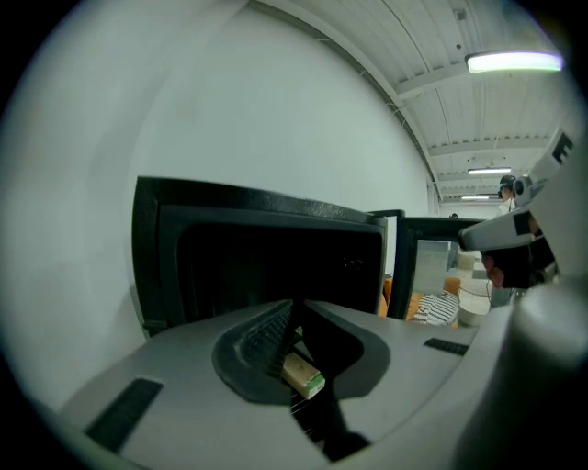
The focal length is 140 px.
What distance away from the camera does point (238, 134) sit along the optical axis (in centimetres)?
40.1

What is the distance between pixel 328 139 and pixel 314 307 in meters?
0.78

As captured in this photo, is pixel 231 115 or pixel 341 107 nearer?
pixel 231 115

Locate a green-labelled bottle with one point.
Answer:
(302, 376)

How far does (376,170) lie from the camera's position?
92.8 cm

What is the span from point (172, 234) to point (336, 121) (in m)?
0.94

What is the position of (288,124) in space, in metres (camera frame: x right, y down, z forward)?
(-0.036, -0.464, 0.504)

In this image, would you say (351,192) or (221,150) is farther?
(351,192)

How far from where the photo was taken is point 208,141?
0.35 metres

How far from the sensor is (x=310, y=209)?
0.15 meters

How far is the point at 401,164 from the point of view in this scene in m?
1.31

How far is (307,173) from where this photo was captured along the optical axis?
22.47 inches

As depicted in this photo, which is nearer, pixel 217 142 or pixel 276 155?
pixel 217 142

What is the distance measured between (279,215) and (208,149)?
42.5 centimetres

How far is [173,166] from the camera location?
302 mm

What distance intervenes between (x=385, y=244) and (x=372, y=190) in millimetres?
785

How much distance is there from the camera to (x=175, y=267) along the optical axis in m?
0.08

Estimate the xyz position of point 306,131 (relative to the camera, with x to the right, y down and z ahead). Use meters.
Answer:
(0.046, -0.468, 0.558)
